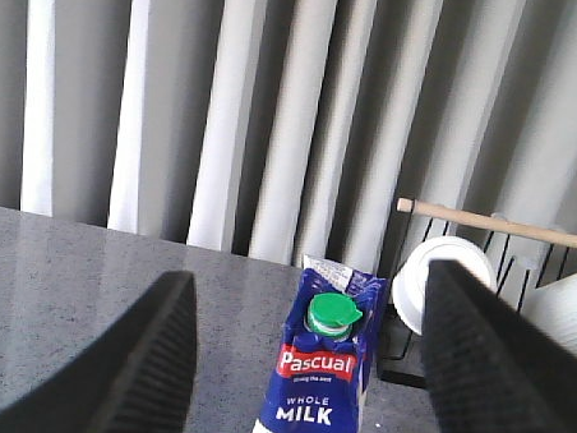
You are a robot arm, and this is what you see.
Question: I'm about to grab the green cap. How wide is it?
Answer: 3.1 cm

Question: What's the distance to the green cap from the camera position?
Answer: 40.9 cm

